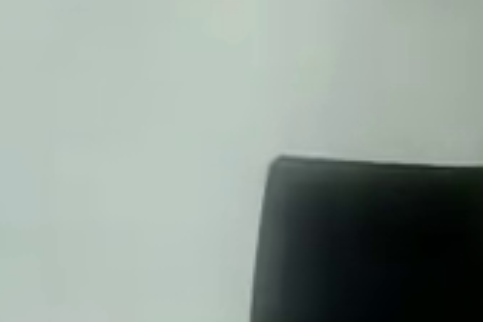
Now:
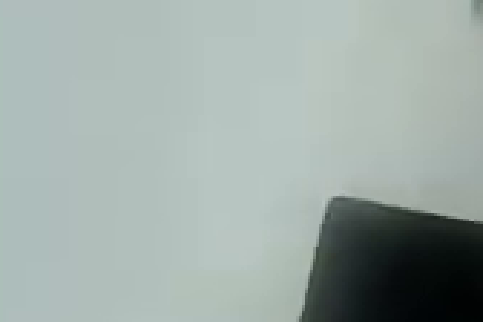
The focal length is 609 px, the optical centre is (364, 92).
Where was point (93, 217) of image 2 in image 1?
[14, 243]
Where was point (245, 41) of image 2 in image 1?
[138, 29]
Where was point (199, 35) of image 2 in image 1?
[90, 33]
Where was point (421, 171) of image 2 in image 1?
[344, 122]
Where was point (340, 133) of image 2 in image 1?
[252, 101]
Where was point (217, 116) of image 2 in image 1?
[121, 111]
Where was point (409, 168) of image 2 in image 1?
[331, 121]
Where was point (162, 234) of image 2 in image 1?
[87, 245]
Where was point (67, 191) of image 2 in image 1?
out of view
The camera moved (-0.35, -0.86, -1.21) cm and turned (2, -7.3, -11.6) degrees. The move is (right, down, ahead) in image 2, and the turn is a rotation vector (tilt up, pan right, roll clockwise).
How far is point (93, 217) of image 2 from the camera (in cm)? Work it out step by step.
Same point in image 1: (14, 243)
Lens distortion: too large to triangulate
Depth by eye ~ 16.7 cm
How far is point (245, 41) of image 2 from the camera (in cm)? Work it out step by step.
Same point in image 1: (138, 29)
Lens distortion: too large to triangulate
Depth by eye ~ 22.1 cm
